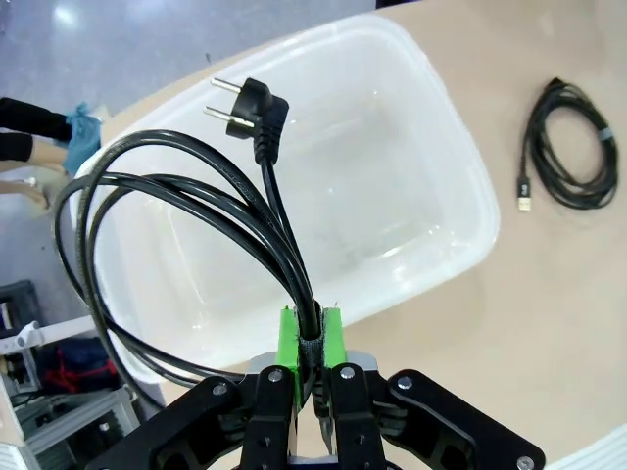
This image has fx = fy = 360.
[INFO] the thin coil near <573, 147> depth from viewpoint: 0.314 metres
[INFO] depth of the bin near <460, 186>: 0.256 metres
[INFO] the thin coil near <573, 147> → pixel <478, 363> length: 0.266 metres
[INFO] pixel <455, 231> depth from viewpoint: 0.336 metres
